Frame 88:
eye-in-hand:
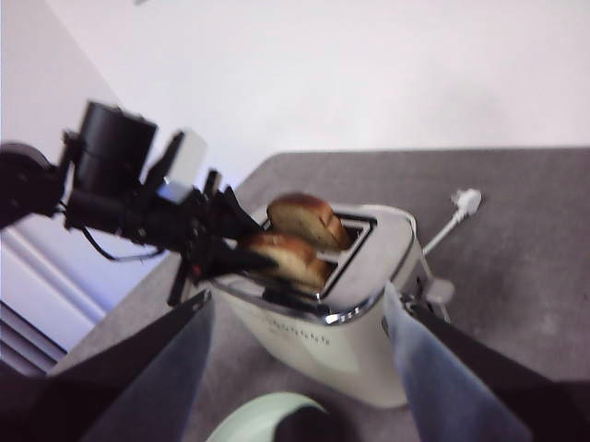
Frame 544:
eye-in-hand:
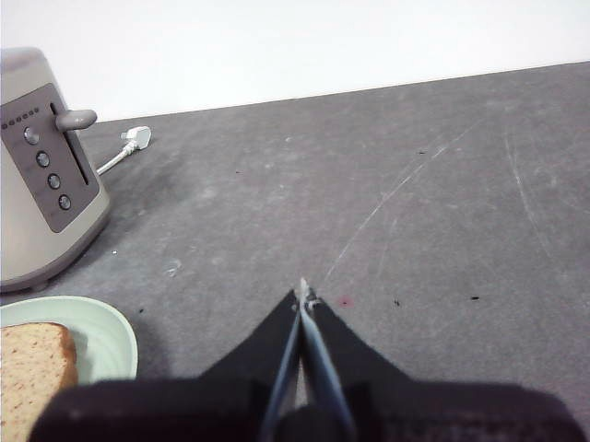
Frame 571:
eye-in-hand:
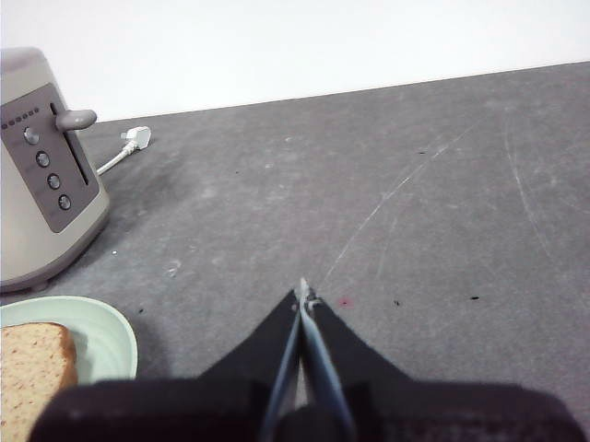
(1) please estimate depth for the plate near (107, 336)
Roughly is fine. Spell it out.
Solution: Twelve inches.
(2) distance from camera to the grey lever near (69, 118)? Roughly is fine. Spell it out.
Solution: Fourteen inches.
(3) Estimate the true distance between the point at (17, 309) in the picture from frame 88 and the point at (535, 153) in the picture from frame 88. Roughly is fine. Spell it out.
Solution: Fifty-eight inches.
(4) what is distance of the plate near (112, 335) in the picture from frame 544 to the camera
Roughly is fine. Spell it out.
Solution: Eleven inches.
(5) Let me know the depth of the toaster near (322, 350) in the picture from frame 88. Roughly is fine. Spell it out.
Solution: Seventeen inches.
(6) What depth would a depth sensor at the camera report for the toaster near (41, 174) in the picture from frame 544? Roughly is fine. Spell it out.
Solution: Fourteen inches.
